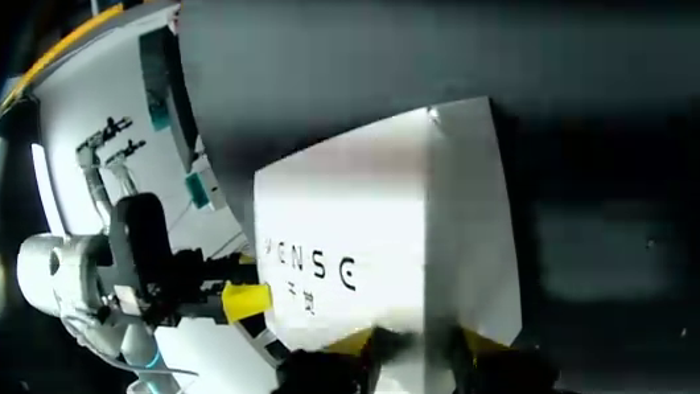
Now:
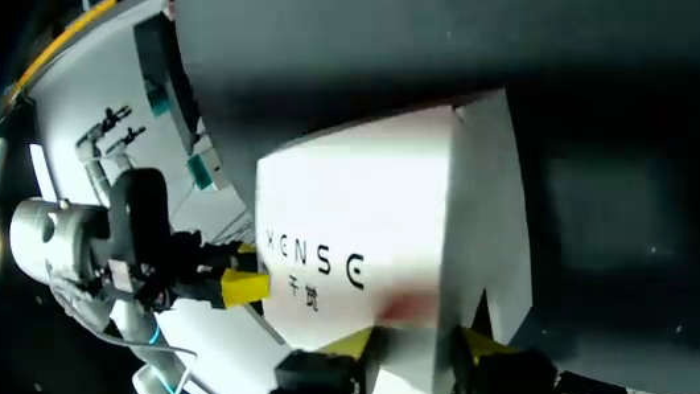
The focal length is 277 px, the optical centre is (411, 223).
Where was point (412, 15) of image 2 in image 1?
[402, 34]
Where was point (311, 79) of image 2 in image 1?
[306, 99]
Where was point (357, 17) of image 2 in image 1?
[350, 37]
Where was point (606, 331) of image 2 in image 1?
[602, 348]
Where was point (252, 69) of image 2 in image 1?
[251, 88]
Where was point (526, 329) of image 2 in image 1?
[519, 350]
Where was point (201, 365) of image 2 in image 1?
[193, 384]
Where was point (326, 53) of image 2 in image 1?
[321, 73]
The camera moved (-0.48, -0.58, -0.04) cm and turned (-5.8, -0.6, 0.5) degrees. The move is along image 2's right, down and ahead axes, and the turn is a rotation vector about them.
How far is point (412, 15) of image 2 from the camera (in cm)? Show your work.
Same point in image 1: (402, 34)
Lens distortion: too large to triangulate
Depth by eye ≈ 10.6 cm
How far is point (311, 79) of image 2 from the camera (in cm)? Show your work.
Same point in image 1: (306, 99)
Lens distortion: too large to triangulate
Depth by eye ≈ 18.2 cm
